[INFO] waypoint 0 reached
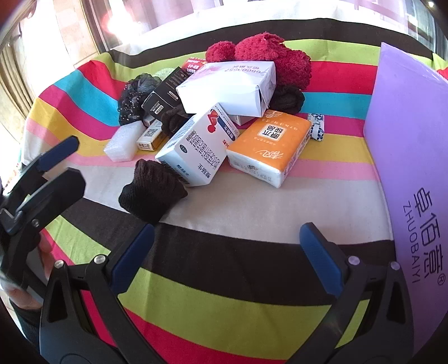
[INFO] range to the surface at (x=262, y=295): 0.092 m.
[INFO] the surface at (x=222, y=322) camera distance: 0.083 m.
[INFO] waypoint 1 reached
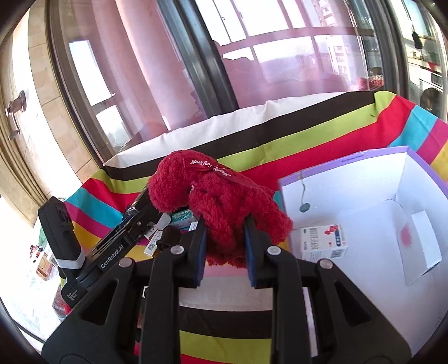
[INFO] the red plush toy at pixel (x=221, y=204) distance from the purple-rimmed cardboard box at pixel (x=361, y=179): 0.230 m.
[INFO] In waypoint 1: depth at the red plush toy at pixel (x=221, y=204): 0.112 m.
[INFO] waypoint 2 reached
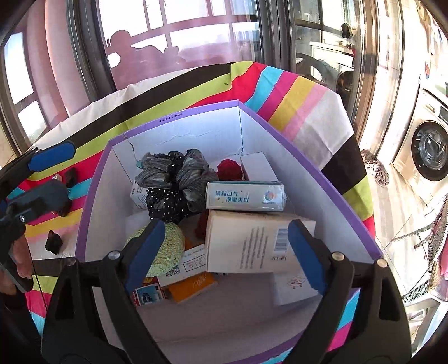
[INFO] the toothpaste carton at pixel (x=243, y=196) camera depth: 0.150 m.
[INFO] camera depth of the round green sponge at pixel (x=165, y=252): 0.157 m.
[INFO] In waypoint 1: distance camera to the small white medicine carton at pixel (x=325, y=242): 0.189 m.
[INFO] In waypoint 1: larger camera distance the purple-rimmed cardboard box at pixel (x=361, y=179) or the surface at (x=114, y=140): The surface at (x=114, y=140).
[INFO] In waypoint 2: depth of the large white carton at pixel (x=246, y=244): 0.135 m.
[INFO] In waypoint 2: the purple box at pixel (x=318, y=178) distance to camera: 0.141 m.
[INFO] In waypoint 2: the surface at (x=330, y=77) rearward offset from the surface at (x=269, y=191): 1.316 m.
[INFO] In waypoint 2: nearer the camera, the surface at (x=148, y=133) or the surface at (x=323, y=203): The surface at (x=323, y=203).
